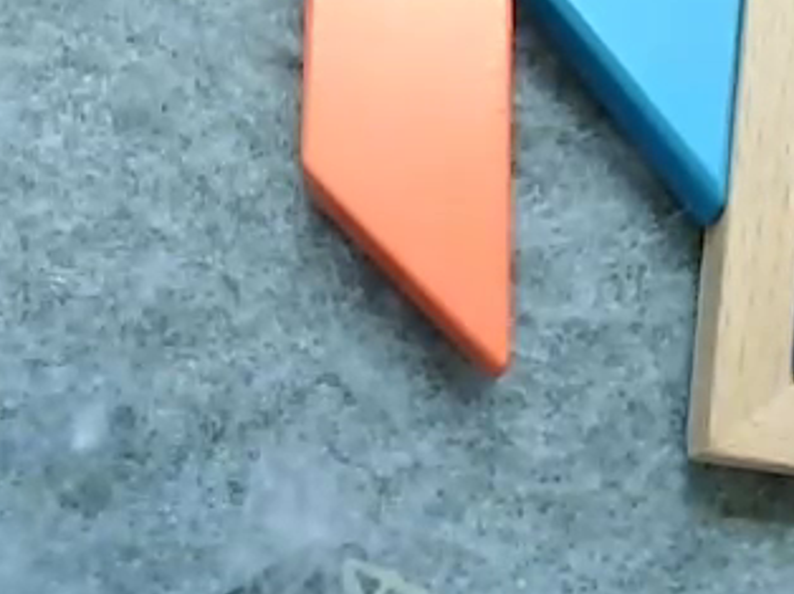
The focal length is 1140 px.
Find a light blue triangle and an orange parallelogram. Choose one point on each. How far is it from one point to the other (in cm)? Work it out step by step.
Light blue triangle: at (638, 8), depth ≈ 13.9 cm
Orange parallelogram: at (408, 8), depth ≈ 13.7 cm
Difference in the image plane ≈ 2.8 cm
Depth difference = 13.9 − 13.7 = 0.2 cm
Distance = √(difference in the image plane² + depth difference²) = √(2.8² + 0.2²) = 2.8 cm
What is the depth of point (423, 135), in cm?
13.5
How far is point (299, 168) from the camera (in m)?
0.144
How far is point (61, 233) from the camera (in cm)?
14.1
